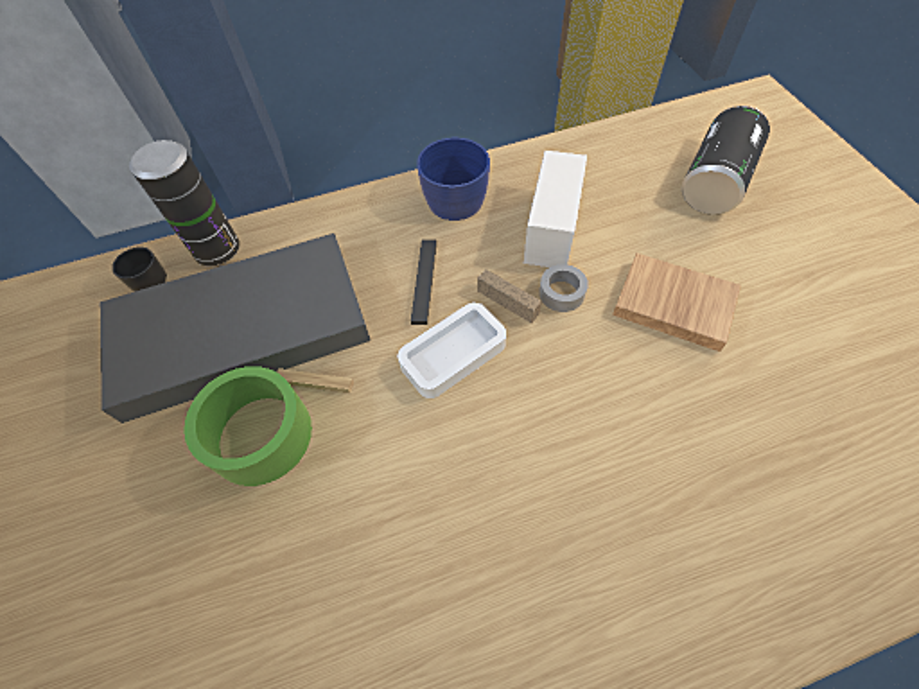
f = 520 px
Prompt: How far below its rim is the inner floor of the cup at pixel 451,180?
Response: Approx. 5.3 centimetres.

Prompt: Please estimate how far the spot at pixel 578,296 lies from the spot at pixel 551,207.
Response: Approx. 9.7 centimetres.

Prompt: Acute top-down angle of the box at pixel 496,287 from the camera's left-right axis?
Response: Approx. 38°.

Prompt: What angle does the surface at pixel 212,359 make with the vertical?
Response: Approx. 90°.

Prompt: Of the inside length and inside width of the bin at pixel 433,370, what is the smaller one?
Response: Approx. 3.9 centimetres.

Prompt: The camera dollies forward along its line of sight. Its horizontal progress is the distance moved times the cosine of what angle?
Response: Approx. 59°.

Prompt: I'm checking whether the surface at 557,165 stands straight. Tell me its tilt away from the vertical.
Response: Approx. 90°.

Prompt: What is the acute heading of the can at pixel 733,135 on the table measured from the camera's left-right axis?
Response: Approx. 60°.

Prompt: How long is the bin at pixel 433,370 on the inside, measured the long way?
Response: Approx. 8.7 centimetres.

